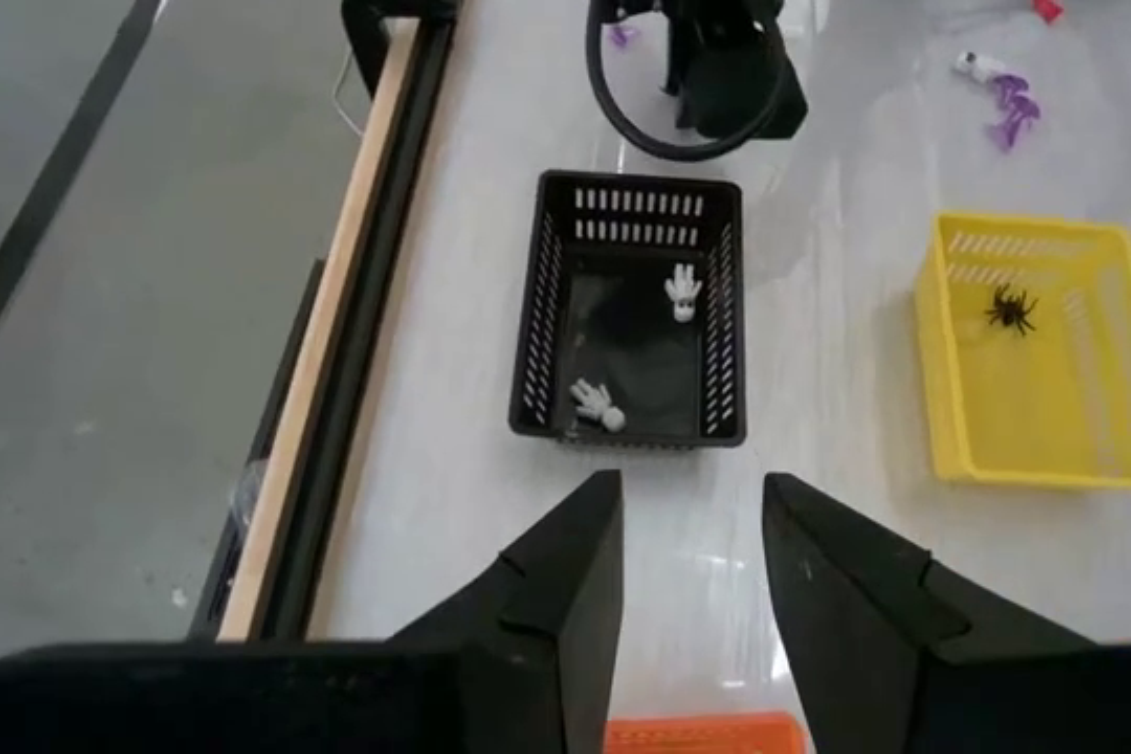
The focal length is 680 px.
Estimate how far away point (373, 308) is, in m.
0.390
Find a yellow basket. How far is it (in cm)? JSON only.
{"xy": [1050, 398], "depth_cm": 38.9}
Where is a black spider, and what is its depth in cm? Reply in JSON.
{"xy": [1008, 311], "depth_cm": 41.0}
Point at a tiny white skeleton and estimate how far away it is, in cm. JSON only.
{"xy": [597, 409], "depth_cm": 37.1}
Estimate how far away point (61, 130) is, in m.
1.541
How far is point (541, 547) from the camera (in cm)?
7.7
